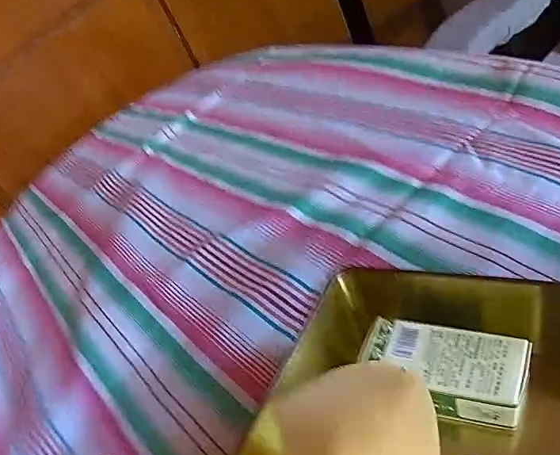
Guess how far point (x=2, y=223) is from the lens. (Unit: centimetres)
59.8 centimetres.
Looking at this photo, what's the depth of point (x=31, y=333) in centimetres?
37.5 centimetres.
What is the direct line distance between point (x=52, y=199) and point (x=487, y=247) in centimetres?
50.2 centimetres.
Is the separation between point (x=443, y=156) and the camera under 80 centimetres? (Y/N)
Y.
